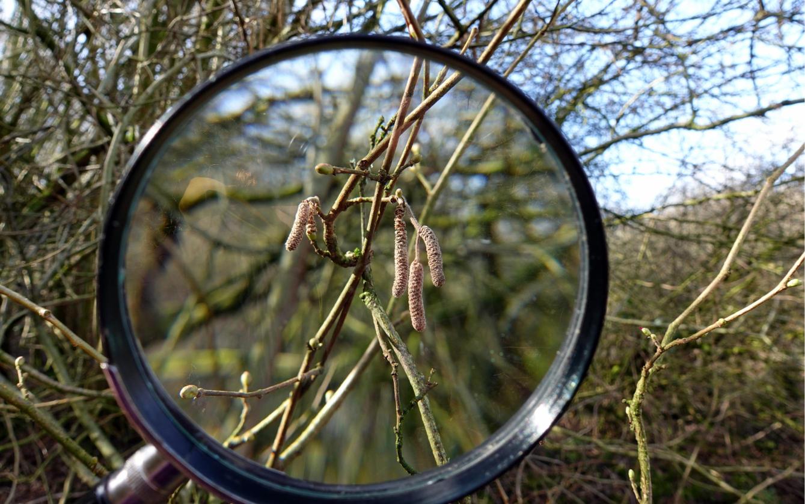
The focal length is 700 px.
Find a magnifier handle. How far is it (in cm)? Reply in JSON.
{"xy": [137, 480], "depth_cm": 11.6}
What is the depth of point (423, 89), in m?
0.133
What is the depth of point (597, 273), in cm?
11.8
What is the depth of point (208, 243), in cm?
14.9
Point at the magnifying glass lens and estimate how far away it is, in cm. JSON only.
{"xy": [323, 285], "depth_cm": 15.3}
